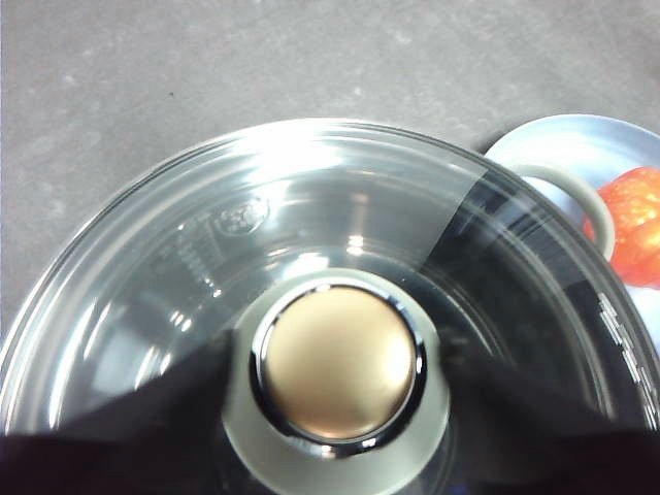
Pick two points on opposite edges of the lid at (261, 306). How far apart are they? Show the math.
Physical size ≈ 23.2 cm
Edge pixels: (24, 306), (631, 306)
Size in the image = 631 − 24 = 607 px
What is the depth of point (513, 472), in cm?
9.2
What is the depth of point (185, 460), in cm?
10.0
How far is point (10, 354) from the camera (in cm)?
17.1
